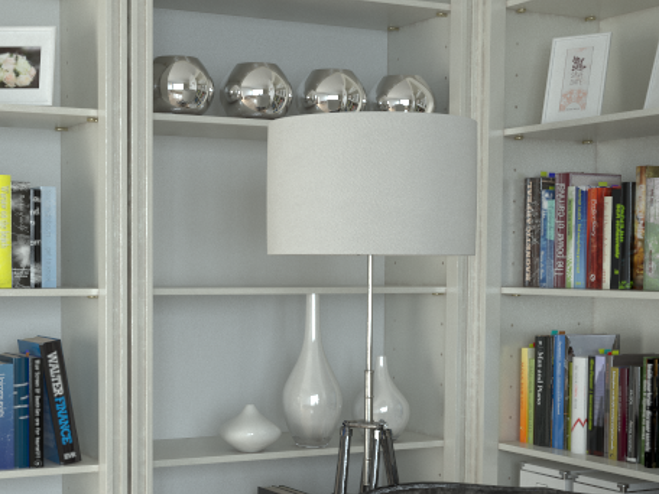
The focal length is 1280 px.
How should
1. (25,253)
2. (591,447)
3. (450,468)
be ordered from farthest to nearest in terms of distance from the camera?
1. (450,468)
2. (591,447)
3. (25,253)

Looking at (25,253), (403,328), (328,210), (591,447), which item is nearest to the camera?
(328,210)

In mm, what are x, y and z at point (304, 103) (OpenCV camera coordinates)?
(-65, -359, 3259)

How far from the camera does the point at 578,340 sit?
10.8ft

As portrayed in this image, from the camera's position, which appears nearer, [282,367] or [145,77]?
[145,77]

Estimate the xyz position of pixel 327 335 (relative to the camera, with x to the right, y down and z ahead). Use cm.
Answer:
(-1, 25, 361)

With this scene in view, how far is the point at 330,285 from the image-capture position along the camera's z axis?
11.6 ft

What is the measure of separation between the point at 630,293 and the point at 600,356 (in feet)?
0.95

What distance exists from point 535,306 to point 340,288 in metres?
0.57

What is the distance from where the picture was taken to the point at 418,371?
3553 mm

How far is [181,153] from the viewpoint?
3.38m

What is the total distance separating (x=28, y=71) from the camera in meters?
2.90

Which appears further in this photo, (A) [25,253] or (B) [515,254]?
(B) [515,254]

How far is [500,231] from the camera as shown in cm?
338

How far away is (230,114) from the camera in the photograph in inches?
125

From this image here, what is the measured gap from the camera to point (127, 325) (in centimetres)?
292

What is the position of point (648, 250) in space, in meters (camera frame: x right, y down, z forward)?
(0.74, 0.01, 3.04)

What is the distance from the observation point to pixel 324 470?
360 cm

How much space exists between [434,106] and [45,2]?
1.02 metres

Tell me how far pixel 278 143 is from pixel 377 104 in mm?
844

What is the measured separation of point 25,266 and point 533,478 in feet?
4.61

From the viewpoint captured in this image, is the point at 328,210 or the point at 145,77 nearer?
the point at 328,210

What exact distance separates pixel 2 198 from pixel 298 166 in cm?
75
